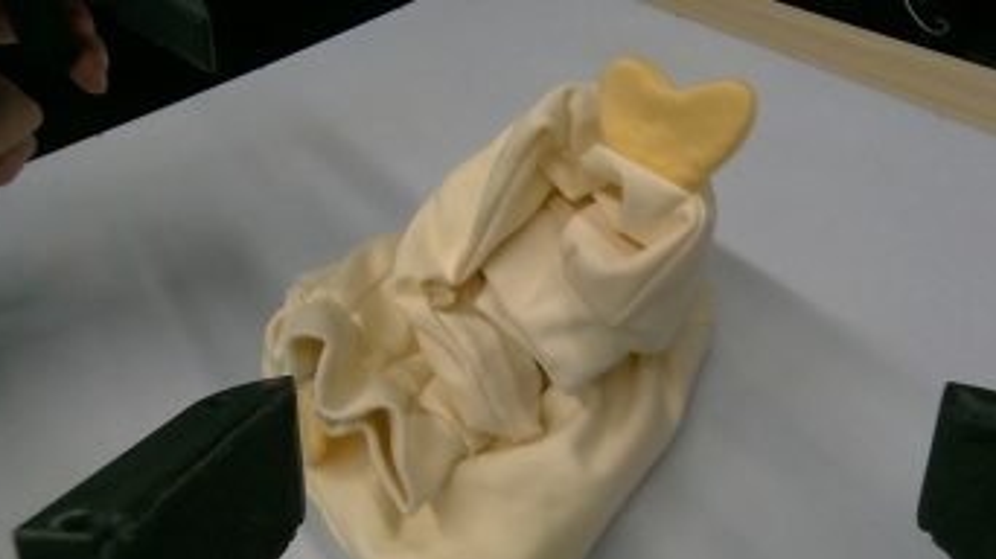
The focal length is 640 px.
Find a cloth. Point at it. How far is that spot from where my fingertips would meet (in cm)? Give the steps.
Where the fingertips would meet: pixel (596, 386), depth ≈ 11.2 cm
Cloth: pixel (514, 379), depth ≈ 20.7 cm
Ahead = object depth − fingertip depth = 20.7 − 11.2 = 9.5 cm
Right of the fingertips ≈ -1.9 cm
Down from the fingertips ≈ 0.4 cm
Total distance = √(ahead² + right² + down²) = √(9.5² + (-1.9)² + 0.4²) = 9.7 cm
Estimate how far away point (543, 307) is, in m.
0.196
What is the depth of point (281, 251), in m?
0.339
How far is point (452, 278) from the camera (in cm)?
20.5
